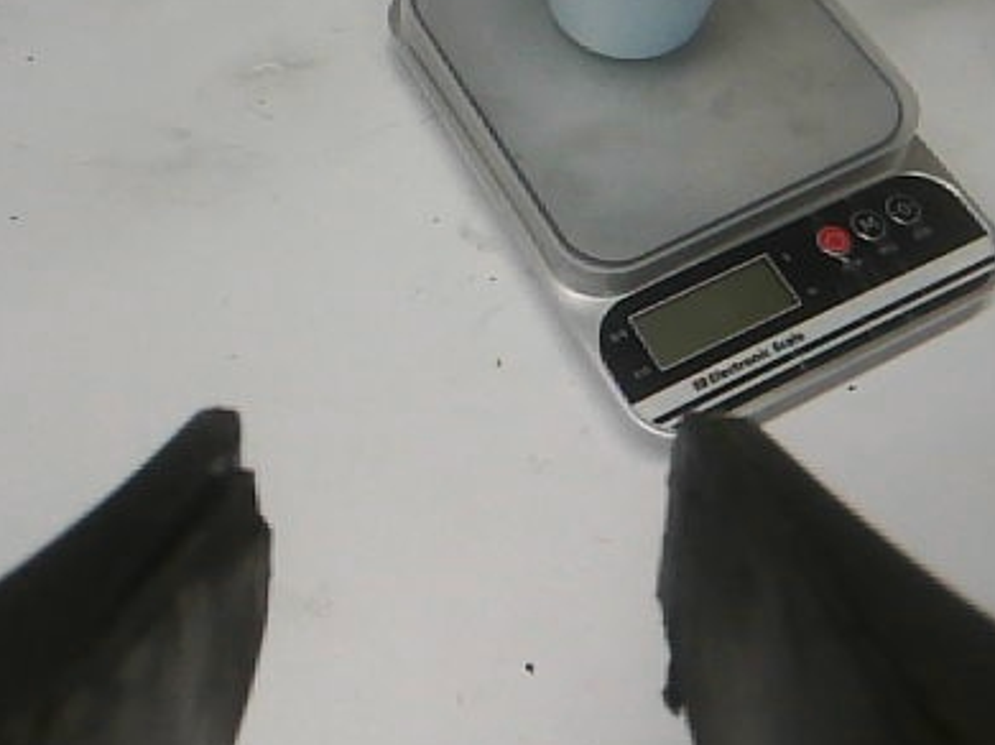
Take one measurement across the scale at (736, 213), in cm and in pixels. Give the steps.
Real size ≈ 14.5 cm
Opposite edges: (523, 244), (861, 34)
Size in the image = √((861 - 523)² + (244 - 34)²) = 398 px
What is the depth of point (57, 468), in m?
0.39
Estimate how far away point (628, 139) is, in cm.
41.8
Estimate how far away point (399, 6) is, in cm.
46.0
